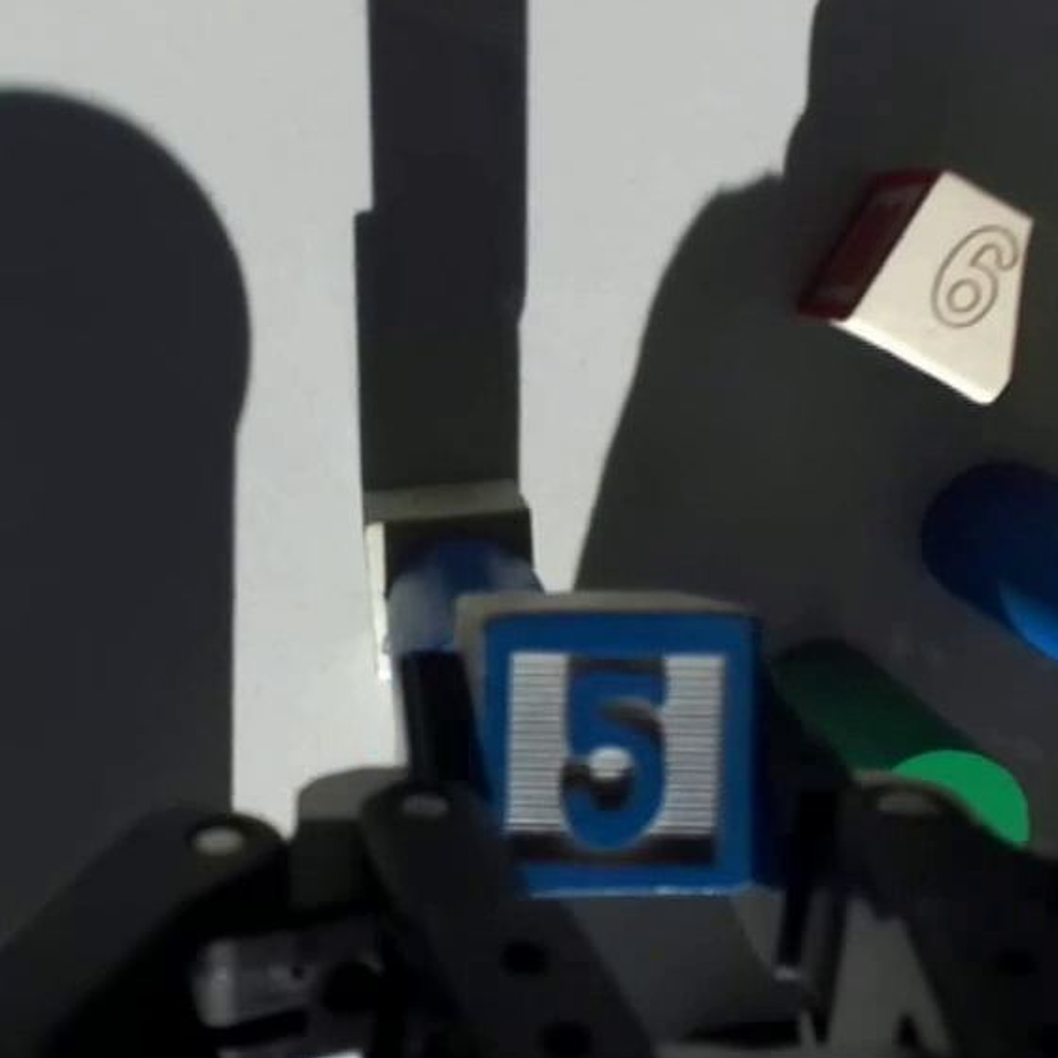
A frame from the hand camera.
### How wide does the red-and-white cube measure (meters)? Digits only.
0.033

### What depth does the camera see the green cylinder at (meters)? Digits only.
0.251

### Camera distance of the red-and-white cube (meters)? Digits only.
0.236

